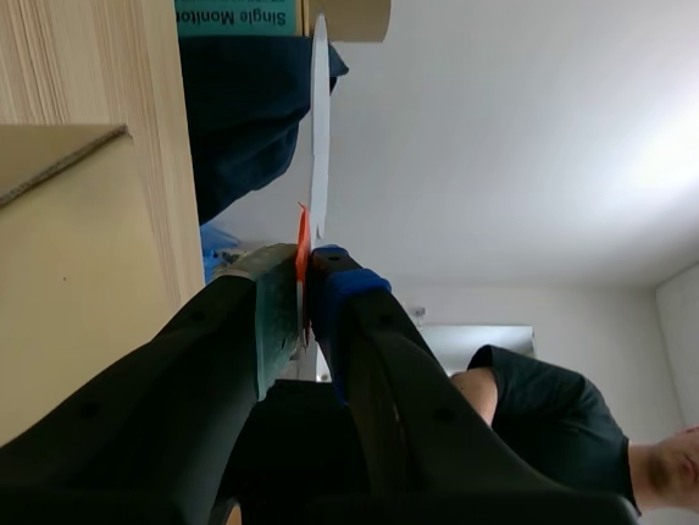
> From where this photo was taken, how far away is the point at [694, 363] (m)?
About 2.13 m from the camera.
> From where this photo was taken, how far away is the point at [628, 141] (m)?
About 1.36 m from the camera.
> From where this photo was taken, how far away is the point at [473, 77] (m)?
About 1.19 m from the camera.
